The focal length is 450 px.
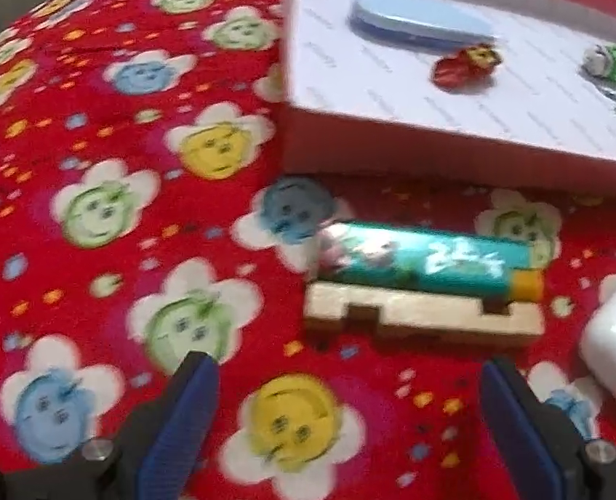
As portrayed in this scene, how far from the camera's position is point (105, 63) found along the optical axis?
7.46 inches

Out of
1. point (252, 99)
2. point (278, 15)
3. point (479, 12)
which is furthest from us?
point (479, 12)

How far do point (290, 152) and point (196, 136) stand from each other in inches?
1.73

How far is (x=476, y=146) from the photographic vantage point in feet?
0.464

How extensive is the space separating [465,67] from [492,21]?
79mm

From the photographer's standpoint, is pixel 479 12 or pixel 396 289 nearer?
pixel 396 289

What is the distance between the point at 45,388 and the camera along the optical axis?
116 mm

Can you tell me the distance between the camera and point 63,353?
0.123m

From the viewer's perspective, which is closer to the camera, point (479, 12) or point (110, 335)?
point (110, 335)

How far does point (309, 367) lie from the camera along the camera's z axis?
132 mm

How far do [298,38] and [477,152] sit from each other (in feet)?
0.374

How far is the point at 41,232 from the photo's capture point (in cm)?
14.3

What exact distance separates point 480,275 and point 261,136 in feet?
0.322

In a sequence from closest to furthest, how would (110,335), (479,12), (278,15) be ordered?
(110,335) < (278,15) < (479,12)

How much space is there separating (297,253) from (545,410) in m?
0.092

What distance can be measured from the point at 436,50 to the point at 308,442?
0.193 metres

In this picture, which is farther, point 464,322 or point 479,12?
point 479,12

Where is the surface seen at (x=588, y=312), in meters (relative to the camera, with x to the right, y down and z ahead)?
(0.105, 0.024, 0.143)

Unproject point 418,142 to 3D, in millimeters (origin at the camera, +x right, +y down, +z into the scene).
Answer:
(36, -36, 142)

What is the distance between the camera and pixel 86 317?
0.131 m

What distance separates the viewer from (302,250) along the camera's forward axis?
150 millimetres

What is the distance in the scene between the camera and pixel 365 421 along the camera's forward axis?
124mm

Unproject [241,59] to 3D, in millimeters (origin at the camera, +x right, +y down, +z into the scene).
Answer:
(-32, -88, 192)
